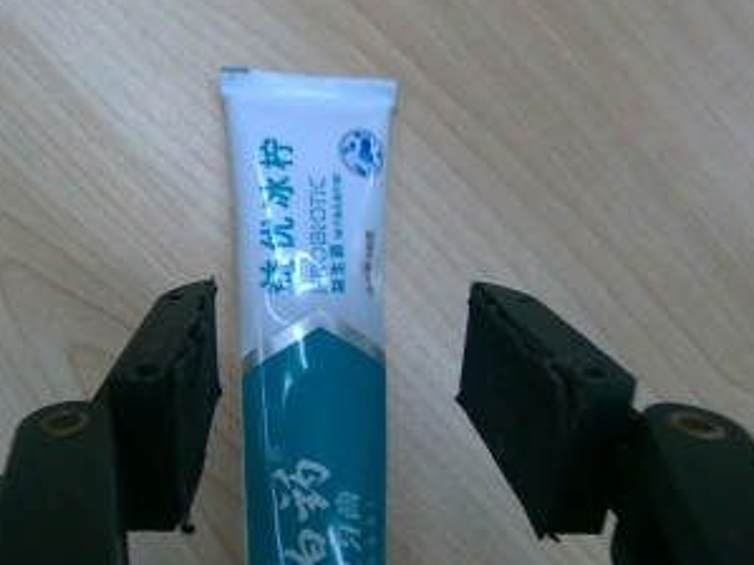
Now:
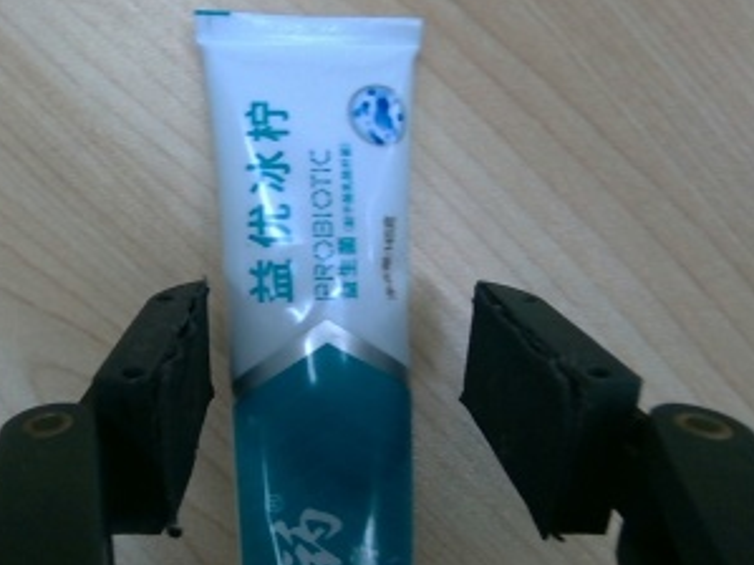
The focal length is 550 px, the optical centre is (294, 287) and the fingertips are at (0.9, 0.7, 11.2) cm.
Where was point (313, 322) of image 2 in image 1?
[309, 310]
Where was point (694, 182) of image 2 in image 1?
[608, 215]
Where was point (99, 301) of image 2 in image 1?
[131, 294]
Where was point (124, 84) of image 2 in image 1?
[160, 122]
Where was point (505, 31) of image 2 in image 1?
[461, 93]
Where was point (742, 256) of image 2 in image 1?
[646, 273]
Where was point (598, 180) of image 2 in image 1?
[534, 210]
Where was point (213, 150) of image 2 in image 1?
[230, 175]
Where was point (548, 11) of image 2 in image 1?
[494, 79]
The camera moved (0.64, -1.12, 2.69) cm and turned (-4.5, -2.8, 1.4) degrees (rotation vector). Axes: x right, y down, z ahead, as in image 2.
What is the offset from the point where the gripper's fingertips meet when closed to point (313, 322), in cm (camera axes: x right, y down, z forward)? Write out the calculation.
Match in image 1: (309, 310)
Lens distortion: small
Without the rotation = (309, 310) rotated by (4.5, 2.8, -1.4) degrees = (336, 266)
Shift in y = 266 - 322 = -56 px
Pixels from centre = 266 - 287 = -21 px
Depth = (focal length × move down - pixels from centre × move ahead) / shift = (550 × (-1.12) - (-21) × 2.69) / (-56) = (-616 - (-56.49)) / (-56) = -559.51 / (-56) = 10.0 cm
Right of the camera = (x - centre x) × depth / focal length = (313 - 294) × 10.0 / 550 = 0.3 cm
Down from the camera = (y - centre y) × depth / focal length = (322 - 287) × 10.0 / 550 = 0.6 cm
Offset = (right, down, depth) - fingertips = (0.3, 0.6, 10.0) - (0.9, 0.7, 11.2) = (-0.6, -0.1, -1.2) cm
Between the fingers? yes
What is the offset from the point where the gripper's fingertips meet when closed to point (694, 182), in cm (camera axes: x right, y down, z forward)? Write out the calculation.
Match in image 1: (608, 215)
Lens distortion: small
Without the rotation = (608, 215) rotated by (4.5, 2.8, -1.4) degrees = (647, 159)
Shift in x = 647 - 694 = -47 px
Pixels from centre = 647 - 294 = 353 px
Depth = (focal length × move right - pixels from centre × move ahead) / shift = (550 × 0.64 - 353 × 2.69) / (-47) = (352 - 949.57) / (-47) = -597.57 / (-47) = 12.7 cm
Right of the camera ≈ 9.4 cm
Down from the camera ≈ -2.4 cm
Offset = (right, down, depth) - fingertips = (9.4, -2.4, 12.7) - (0.9, 0.7, 11.2) = (8.5, -3.1, 1.5) cm
Between the fingers? no
